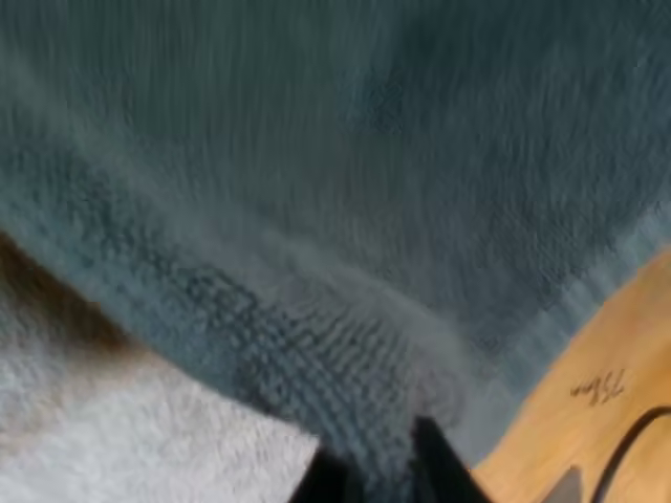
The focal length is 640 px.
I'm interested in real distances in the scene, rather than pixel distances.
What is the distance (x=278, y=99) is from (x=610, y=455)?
0.357 metres

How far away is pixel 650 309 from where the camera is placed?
0.394m

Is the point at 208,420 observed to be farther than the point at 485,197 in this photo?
Yes

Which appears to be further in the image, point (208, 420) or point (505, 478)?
point (505, 478)

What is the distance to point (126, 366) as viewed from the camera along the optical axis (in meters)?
0.169

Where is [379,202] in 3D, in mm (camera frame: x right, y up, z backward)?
(6, 13, -133)

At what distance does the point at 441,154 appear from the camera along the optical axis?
0.457ft

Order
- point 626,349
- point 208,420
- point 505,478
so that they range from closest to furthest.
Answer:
1. point 208,420
2. point 505,478
3. point 626,349

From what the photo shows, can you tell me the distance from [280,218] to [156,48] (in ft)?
0.117

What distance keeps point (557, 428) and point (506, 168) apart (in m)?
0.235

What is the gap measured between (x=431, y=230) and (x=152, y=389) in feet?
0.299

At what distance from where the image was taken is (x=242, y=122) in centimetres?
11.6

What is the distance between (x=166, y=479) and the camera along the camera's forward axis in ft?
0.605

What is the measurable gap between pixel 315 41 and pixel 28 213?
6.1cm

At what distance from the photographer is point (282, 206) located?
0.121 metres

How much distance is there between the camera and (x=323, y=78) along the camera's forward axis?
4.90 inches

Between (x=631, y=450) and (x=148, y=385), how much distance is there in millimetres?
353

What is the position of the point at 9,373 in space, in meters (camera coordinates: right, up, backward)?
(-0.079, -0.026, -0.151)

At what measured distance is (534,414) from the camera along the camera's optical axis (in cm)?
32.0

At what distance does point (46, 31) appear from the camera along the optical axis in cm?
9.5

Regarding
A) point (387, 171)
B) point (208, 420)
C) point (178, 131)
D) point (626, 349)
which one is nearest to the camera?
point (178, 131)

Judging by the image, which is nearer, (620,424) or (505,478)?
(505,478)

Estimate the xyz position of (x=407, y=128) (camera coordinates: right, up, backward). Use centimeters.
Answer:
(1.2, 2.9, -13.6)
